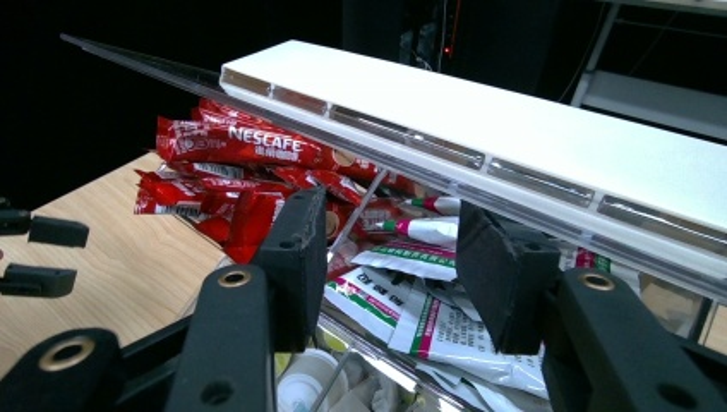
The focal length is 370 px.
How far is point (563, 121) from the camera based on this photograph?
0.18m

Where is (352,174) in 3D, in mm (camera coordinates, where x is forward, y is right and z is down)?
(207, -6, -17)

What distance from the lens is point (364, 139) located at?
0.19 m

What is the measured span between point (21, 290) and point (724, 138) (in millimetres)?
1967

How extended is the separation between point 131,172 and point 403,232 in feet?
1.83

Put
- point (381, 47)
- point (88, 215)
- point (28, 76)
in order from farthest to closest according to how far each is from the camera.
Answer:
1. point (381, 47)
2. point (28, 76)
3. point (88, 215)

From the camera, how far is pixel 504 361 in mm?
135

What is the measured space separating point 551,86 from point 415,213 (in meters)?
1.65

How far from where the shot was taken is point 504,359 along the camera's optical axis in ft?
0.44

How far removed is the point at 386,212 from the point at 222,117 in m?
0.11

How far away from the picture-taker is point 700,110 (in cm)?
139.0

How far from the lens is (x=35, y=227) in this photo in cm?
30.5

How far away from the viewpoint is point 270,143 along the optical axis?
0.20 meters

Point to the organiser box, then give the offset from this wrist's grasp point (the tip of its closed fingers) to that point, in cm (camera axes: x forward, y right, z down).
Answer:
(547, 146), offset (4.7, 7.1, -3.2)

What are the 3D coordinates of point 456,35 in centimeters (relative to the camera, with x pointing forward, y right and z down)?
(157.6, 39.9, -72.3)

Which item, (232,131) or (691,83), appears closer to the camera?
(232,131)

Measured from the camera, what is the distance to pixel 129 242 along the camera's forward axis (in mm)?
469

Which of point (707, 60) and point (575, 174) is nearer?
point (575, 174)
